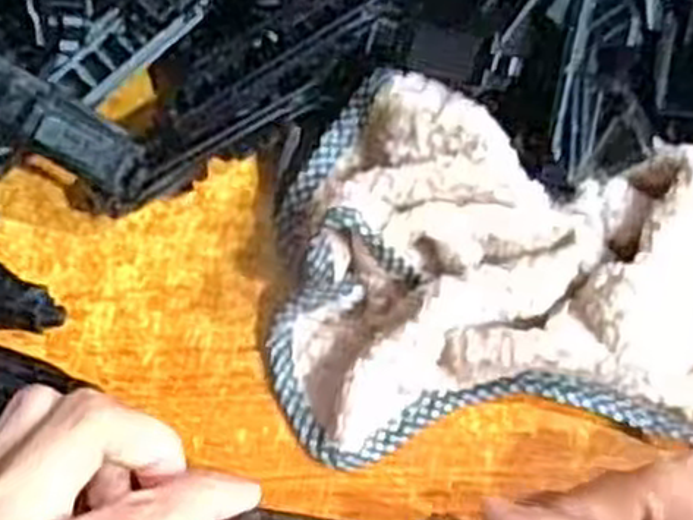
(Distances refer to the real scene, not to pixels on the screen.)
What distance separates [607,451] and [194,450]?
120 mm

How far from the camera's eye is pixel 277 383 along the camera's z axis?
1.042 feet

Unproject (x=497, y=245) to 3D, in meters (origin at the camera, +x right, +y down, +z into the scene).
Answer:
(0.042, -0.004, 0.310)

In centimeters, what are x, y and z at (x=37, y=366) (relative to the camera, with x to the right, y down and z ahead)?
(-9.1, 3.1, 31.5)

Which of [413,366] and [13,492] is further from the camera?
[413,366]

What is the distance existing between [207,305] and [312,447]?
0.178 feet

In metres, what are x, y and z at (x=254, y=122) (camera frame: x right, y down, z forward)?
(-0.028, -0.042, 0.330)

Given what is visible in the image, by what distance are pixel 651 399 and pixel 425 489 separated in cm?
6.9

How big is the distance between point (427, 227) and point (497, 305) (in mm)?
29

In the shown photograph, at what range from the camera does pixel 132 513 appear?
26.8 centimetres

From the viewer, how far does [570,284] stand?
305 millimetres

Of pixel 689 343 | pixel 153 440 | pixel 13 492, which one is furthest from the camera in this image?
pixel 689 343

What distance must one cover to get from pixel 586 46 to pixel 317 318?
0.366 ft

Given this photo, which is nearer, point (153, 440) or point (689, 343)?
point (153, 440)

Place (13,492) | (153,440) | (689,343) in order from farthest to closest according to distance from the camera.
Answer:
(689,343)
(153,440)
(13,492)

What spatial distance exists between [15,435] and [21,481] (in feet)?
0.047

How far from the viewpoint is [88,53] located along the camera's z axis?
32.5 centimetres

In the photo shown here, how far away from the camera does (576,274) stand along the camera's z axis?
0.304 metres

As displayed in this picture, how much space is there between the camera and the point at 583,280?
0.997 feet

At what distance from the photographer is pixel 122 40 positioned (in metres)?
0.330

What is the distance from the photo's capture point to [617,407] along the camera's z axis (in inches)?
12.57

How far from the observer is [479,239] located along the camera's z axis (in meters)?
0.308
